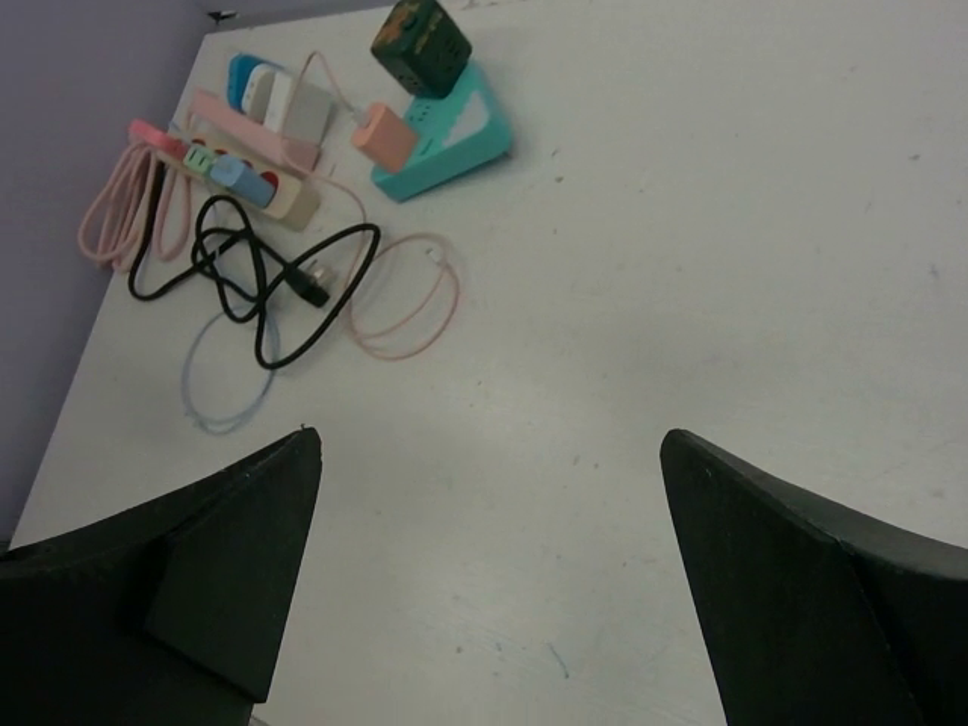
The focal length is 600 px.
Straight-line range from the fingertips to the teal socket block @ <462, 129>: 0.406 m.
